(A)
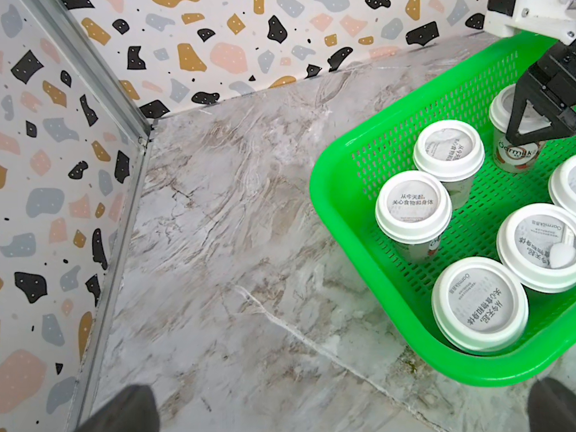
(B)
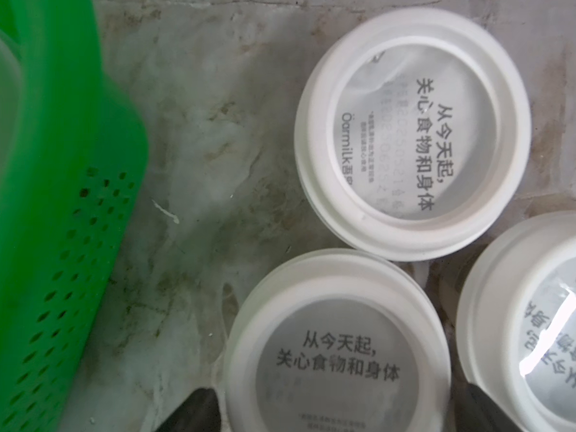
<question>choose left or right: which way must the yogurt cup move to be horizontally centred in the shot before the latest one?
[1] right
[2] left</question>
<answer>2</answer>
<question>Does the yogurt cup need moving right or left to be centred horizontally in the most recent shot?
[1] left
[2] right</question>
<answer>1</answer>
